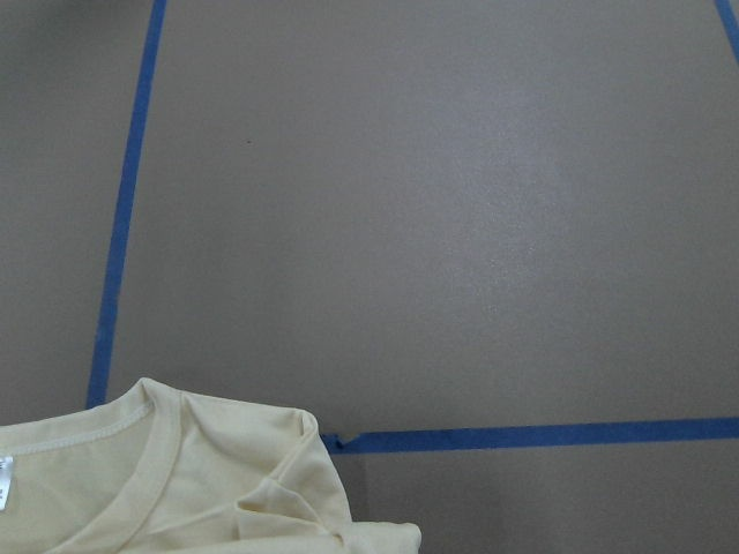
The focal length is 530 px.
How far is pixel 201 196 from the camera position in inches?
12.83

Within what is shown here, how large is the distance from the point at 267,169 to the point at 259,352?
0.385 ft

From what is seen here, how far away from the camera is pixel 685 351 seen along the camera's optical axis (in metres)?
0.276

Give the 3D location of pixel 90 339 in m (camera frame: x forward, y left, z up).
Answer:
(0.292, 0.153, -0.035)

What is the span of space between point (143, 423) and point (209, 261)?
0.094 metres

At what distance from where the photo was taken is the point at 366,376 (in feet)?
0.913

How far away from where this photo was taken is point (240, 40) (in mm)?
376

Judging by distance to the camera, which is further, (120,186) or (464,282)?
(120,186)

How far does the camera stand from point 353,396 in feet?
0.900

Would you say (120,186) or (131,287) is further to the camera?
(120,186)

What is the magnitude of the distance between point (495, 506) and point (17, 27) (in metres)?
0.455

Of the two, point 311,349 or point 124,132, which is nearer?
point 311,349

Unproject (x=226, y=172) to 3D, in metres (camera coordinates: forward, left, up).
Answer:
(0.332, 0.090, 0.064)

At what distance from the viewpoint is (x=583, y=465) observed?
25.7 cm

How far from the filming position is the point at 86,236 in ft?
1.043

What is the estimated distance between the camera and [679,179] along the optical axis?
31.6 centimetres

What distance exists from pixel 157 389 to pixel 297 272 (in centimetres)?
9.5

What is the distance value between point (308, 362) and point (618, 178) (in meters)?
0.211

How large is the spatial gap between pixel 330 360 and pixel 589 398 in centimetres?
13.3

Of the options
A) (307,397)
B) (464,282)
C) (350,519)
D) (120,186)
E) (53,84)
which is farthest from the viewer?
(53,84)

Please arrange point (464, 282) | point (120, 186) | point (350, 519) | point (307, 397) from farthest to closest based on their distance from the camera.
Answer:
point (120, 186) → point (464, 282) → point (307, 397) → point (350, 519)

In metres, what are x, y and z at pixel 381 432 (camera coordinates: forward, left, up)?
(0.267, -0.005, -0.079)

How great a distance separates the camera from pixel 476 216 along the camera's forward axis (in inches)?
12.31
